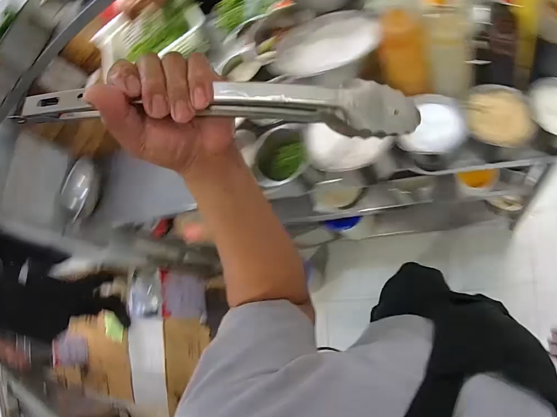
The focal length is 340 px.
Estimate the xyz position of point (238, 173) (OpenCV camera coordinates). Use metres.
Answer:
(-0.036, -0.030, 0.300)

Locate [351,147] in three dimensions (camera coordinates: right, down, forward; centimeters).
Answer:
(11.3, -9.7, 52.9)

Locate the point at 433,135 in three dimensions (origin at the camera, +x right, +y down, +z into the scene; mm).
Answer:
(249, -123, 512)

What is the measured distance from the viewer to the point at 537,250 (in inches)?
41.05

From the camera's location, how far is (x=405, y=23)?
0.447m

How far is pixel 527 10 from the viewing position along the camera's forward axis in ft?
1.262

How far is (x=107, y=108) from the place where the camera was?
0.205m

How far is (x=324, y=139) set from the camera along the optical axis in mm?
553

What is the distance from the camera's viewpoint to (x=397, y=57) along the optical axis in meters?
0.477

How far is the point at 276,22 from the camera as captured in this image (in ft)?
2.289

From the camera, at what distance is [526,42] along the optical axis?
0.405 meters

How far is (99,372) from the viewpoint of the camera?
1994 millimetres

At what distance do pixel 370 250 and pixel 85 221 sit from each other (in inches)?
46.68

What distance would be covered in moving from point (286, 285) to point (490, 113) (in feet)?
1.340
